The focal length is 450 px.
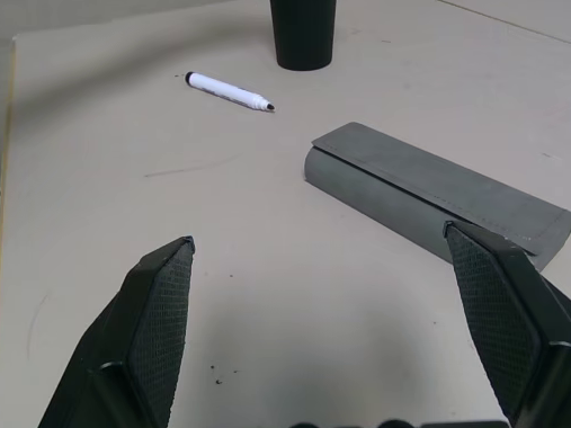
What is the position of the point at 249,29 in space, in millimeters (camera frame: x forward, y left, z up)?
(517, 42, 213)

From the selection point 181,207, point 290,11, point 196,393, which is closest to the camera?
point 196,393

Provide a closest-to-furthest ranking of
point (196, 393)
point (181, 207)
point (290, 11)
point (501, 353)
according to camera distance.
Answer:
point (501, 353), point (196, 393), point (181, 207), point (290, 11)

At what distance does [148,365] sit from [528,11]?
623 millimetres

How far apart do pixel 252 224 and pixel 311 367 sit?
0.324 ft

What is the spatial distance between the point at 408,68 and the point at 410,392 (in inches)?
12.91

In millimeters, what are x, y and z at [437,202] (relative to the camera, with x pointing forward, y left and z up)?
(234, -80, 6)

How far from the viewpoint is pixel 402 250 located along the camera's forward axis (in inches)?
9.72

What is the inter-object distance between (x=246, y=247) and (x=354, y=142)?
9.6 centimetres

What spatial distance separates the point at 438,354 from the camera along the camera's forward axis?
19.9 cm

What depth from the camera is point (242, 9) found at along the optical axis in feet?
1.897

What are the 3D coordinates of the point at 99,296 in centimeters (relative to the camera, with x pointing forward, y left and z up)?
(22.8, 9.6, -4.3)

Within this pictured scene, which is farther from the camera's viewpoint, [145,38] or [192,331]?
[145,38]

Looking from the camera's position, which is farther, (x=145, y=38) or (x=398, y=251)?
(x=145, y=38)

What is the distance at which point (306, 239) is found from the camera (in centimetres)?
25.6

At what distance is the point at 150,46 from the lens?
0.485 metres

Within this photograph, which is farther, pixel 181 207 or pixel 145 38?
pixel 145 38

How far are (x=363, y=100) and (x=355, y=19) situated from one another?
20.8 cm

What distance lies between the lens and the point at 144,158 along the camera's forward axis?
322mm

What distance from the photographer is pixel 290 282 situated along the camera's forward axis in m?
0.233

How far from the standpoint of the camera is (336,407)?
183 mm

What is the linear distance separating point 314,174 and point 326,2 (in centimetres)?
18.4

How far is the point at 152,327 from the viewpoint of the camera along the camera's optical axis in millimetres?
94
